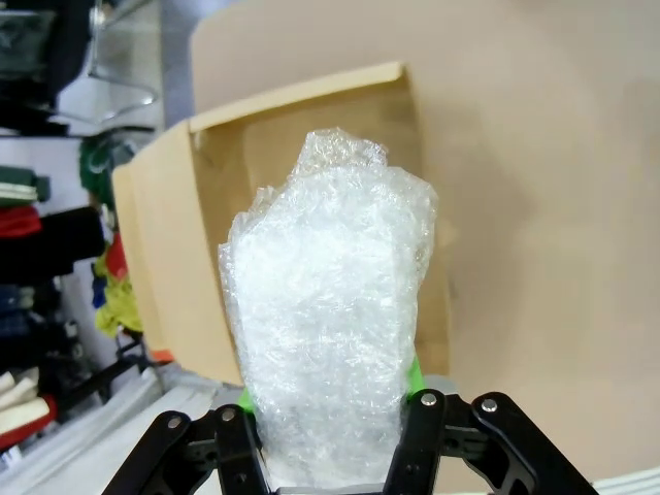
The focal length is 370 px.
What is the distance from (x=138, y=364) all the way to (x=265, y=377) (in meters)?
1.922

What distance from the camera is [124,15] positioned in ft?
4.634

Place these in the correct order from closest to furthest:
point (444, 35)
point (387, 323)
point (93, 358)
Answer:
point (387, 323), point (444, 35), point (93, 358)

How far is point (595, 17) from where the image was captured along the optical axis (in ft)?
0.778

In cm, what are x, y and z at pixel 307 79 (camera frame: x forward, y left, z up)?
(33.5, 2.5, 16.7)

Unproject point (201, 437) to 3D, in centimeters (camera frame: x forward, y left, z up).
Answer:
(9.7, 3.9, -5.4)

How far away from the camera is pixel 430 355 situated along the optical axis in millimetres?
349

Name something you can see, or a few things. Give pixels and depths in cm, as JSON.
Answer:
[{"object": "bubble-wrapped clock", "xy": [330, 330], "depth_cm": 10.3}]

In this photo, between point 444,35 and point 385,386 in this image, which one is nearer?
point 385,386

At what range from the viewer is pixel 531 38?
0.265 metres

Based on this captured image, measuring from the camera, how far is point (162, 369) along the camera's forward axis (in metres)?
1.686

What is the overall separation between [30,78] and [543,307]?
6.108 feet

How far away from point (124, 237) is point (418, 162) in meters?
0.349

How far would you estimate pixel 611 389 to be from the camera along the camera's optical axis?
299mm

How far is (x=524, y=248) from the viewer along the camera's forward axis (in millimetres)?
307

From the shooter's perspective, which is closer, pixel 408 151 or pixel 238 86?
pixel 408 151

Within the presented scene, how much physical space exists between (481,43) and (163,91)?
1.522 m

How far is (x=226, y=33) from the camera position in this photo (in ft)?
1.145
